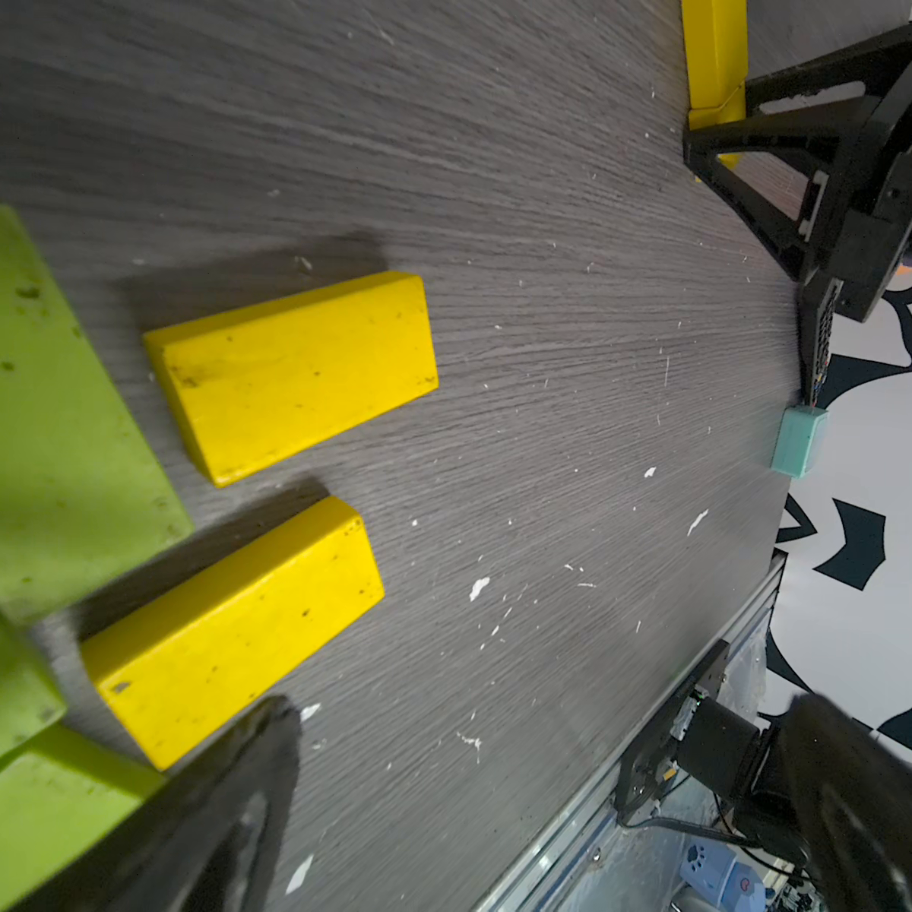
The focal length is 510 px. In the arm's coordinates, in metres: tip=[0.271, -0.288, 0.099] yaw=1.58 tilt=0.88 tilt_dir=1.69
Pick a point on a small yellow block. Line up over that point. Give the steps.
Small yellow block: at (710, 68)
Where the gripper would land: (335, 577)
Error right in the image ≈ 0.192 m
Error up in the image ≈ 0.138 m
Image right, in the arm's axes = (cos(yaw), sin(yaw)) = (cos(1.58), sin(1.58)) = (-0.009, 1.000)
Image up, in the arm's axes = (-sin(yaw), cos(yaw)) = (-1.000, -0.009)
Move = error right × image right + error up × image up = 0.192 × (-0.009, 1.000) + 0.138 × (-1.000, -0.009) = (-0.140, 0.191) m
Target = tip + move = (0.271, -0.288) + (-0.140, 0.191) = (0.131, -0.097) m
Distance to move = √((-0.140)² + 0.191²) = 0.237 m
Lined up before the move (within 0.02 m)? 0.237 ≥ 0.02, so no
